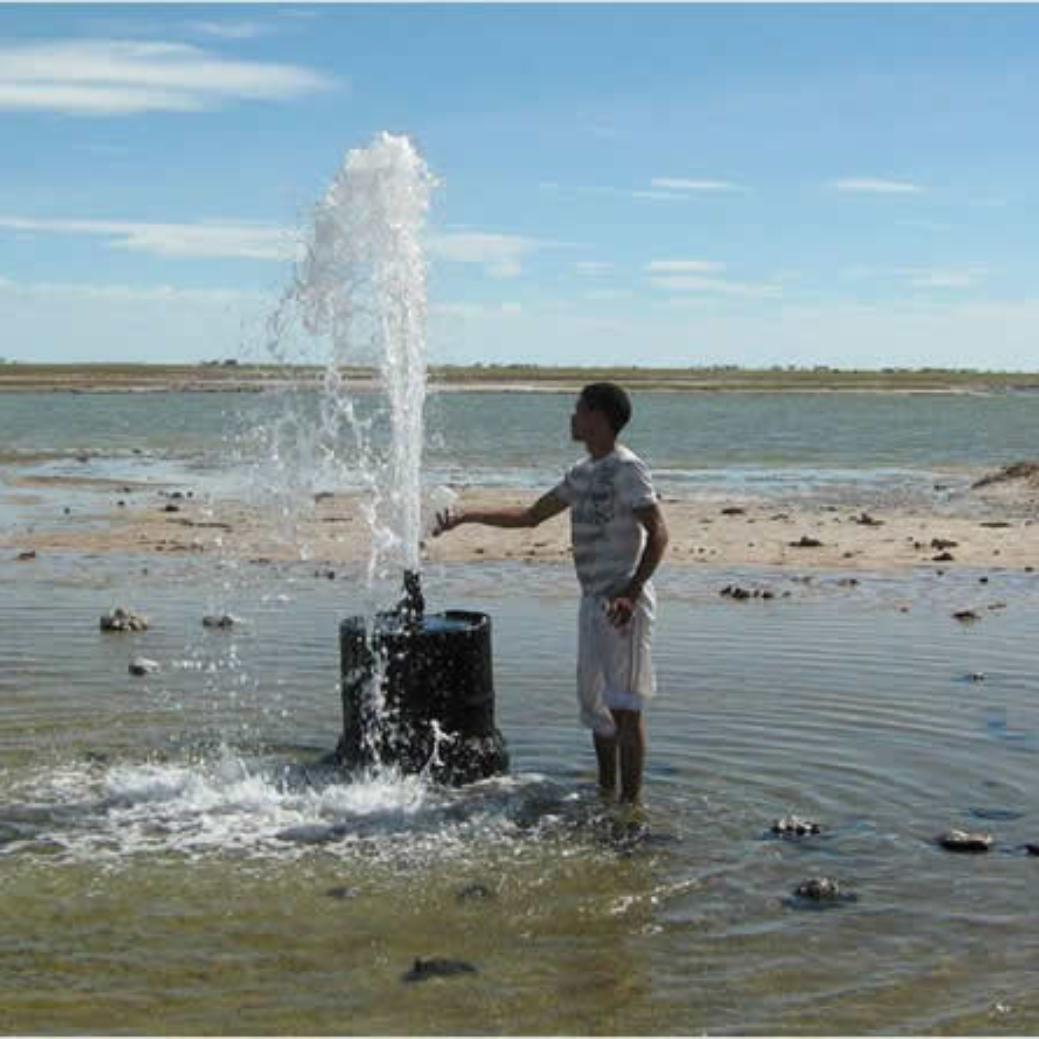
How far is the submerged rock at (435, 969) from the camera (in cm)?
559.8
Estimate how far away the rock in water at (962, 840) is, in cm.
711.3
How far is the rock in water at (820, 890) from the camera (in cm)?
642.6
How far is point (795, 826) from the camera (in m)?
7.367
